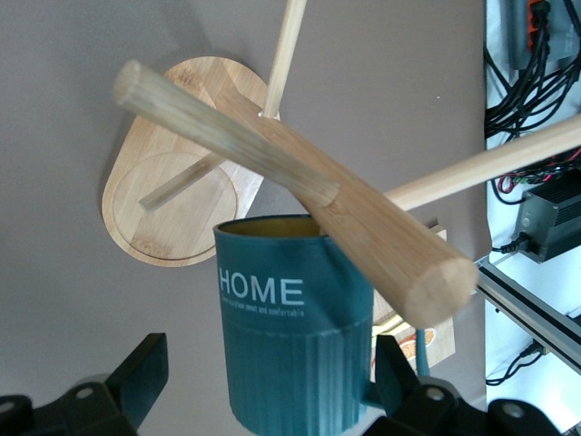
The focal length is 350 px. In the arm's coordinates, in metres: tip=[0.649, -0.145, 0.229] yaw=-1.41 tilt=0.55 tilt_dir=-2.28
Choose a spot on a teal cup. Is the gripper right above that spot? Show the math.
Teal cup: pixel (297, 302)
Going straight down, the gripper lands at: (271, 355)
Offset right in the image ~ 0.010 m
Offset up in the image ~ 0.037 m
Image right, in the arm's axes = (cos(yaw), sin(yaw)) = (cos(-1.41), sin(-1.41)) = (0.160, -0.987)
Image up, in the arm's axes = (-sin(yaw), cos(yaw)) = (0.987, 0.160)
Move = offset right * image right + offset up * image up = 0.010 * (0.160, -0.987) + 0.037 * (0.987, 0.160) = (0.038, -0.004) m
New position = tip + move = (0.649, -0.145) + (0.038, -0.004) = (0.687, -0.149) m
Distance to move = sqrt(0.038**2 + (-0.004)**2) = 0.038 m
Lined up (within 0.02 m)? 0.038 >= 0.02, so no
